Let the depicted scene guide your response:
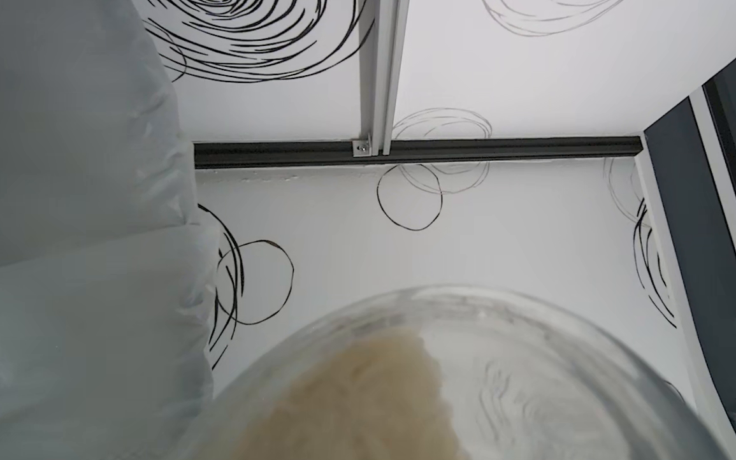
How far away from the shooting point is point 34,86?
17.7 cm

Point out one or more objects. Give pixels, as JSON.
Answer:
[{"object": "rice", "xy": [325, 456]}, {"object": "glass", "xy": [570, 388]}]

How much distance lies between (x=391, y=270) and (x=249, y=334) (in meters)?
0.23

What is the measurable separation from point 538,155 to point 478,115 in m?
0.17

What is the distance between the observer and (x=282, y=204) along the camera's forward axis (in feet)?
2.42

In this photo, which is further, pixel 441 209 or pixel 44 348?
pixel 441 209

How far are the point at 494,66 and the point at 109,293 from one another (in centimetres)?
50.7

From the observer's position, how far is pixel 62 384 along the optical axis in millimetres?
206

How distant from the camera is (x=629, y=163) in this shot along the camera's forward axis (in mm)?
777

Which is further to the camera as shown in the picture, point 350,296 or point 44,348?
point 350,296

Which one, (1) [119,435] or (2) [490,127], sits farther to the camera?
(2) [490,127]

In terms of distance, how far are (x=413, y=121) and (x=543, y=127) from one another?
0.24m

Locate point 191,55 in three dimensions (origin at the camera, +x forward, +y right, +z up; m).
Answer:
(0.539, -0.199, 0.192)

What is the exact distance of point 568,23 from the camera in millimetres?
480

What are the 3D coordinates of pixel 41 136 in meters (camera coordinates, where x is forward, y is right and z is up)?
(0.188, -0.121, 0.034)

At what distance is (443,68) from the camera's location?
0.56 metres

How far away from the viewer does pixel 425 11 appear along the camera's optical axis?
0.47m

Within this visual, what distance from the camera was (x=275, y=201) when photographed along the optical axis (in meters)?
0.74
